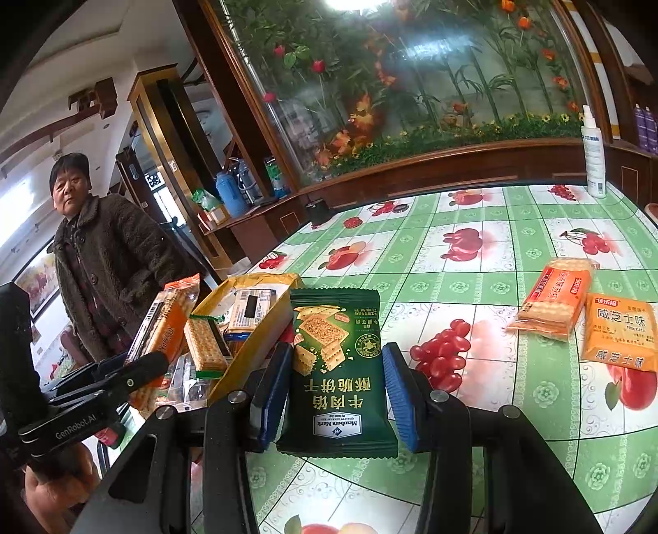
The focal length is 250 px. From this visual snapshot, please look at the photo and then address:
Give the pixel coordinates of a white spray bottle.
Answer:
[594,157]

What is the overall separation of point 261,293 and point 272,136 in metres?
1.303

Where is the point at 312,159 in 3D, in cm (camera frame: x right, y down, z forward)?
(-13.6, -73.3, 137.7)

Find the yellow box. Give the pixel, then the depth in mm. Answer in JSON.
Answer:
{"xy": [251, 345], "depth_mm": 276}

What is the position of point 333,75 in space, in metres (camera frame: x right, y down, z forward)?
(-0.012, -1.052, 0.964)

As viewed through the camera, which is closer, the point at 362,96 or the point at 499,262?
the point at 499,262

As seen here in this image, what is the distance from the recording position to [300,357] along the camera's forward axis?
117mm

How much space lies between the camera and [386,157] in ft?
3.778

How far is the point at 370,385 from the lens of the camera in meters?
0.108

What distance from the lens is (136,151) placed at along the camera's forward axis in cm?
247.3

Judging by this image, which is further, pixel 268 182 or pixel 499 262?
pixel 268 182

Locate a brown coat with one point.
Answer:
(103, 263)

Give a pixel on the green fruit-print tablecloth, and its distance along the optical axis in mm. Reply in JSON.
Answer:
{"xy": [485, 288], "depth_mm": 242}

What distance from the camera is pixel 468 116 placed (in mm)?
855

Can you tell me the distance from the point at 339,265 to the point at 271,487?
0.339 metres

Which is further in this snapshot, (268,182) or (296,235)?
(268,182)

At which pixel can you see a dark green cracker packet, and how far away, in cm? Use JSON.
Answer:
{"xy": [335, 365], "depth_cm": 11.4}

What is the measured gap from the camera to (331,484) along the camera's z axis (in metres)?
0.143

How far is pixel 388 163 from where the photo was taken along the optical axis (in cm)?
113.5

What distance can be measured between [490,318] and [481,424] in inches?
6.98

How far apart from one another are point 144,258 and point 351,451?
796mm

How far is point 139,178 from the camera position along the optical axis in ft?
8.613
